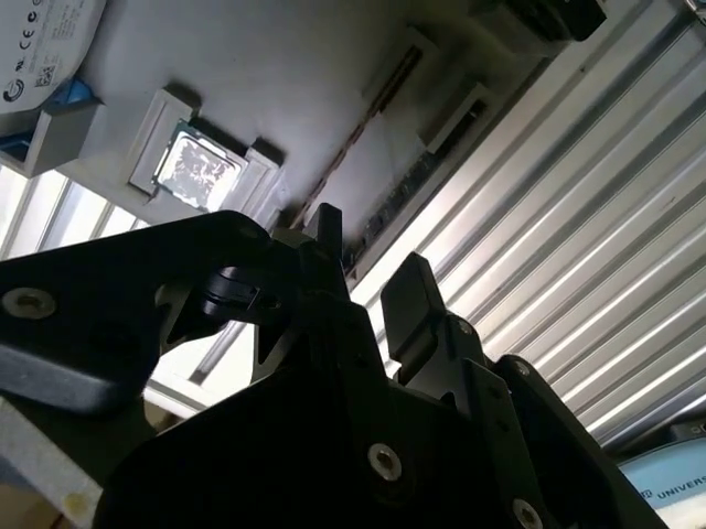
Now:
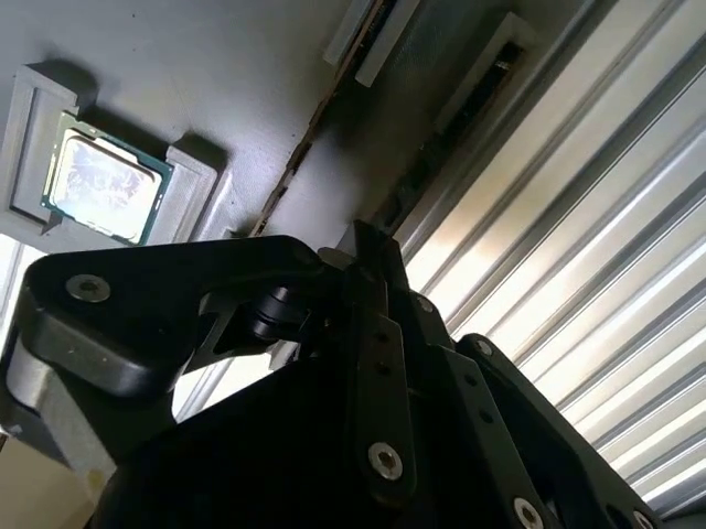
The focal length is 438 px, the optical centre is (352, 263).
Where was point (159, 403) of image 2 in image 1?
on the gripper
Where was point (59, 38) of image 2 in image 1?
[182, 70]
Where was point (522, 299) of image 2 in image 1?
[484, 274]
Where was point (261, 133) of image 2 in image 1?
[311, 143]
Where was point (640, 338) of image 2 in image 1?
[568, 310]
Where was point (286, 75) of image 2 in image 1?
[332, 106]
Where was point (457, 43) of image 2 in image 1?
[447, 94]
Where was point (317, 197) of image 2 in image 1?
[344, 190]
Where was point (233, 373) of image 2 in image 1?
hidden
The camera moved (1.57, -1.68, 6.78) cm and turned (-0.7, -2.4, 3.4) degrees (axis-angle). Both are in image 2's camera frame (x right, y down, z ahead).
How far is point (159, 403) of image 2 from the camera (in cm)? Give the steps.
Same point in image 1: it moves with the camera, so can't triangulate
Depth: about 7.0 cm
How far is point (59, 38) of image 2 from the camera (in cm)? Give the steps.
Same point in image 1: (182, 70)
Lens distortion: small
Corrected for the turn = (182, 70) rotated by (0.7, 2.4, -3.4) degrees = (191, 76)
Disparity in x = 191 - 59 = 132 px
Pixels from centre = 191 - 352 = -161 px
Depth = (focal length * move right - pixels from centre * move ahead) / disparity = (438 * 1.57 - (-161) * 6.78) / 132 = (687.66 - (-1091.58)) / 132 = 1779.24 / 132 = 13.5 cm
